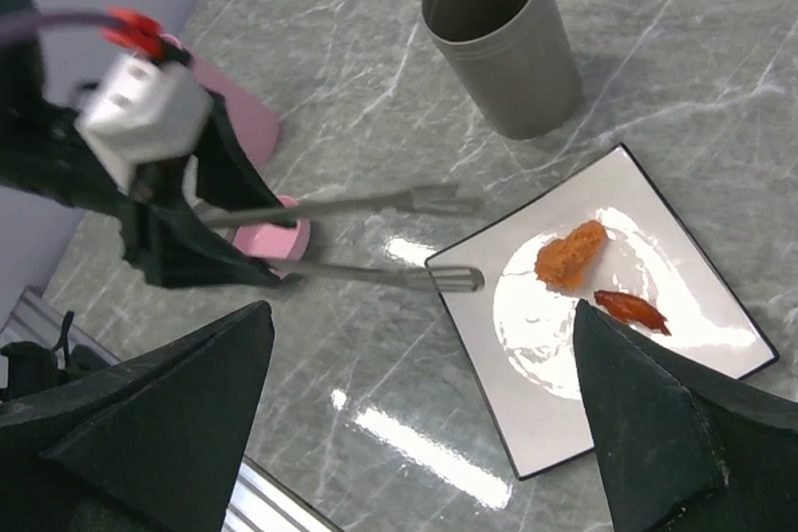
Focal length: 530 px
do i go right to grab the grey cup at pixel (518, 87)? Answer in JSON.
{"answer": true}
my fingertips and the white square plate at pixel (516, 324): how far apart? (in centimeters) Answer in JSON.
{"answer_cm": 32.8}
